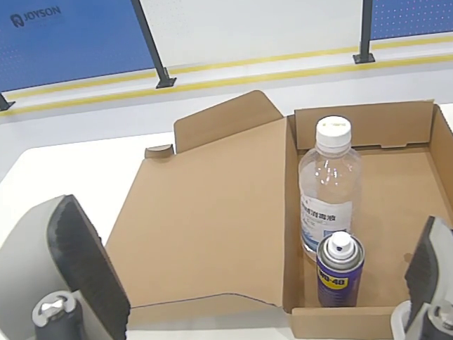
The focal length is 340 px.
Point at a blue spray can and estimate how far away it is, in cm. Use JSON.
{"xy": [340, 272], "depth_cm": 30.0}
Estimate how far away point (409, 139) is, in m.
0.503
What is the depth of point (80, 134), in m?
2.215
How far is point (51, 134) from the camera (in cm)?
228.8
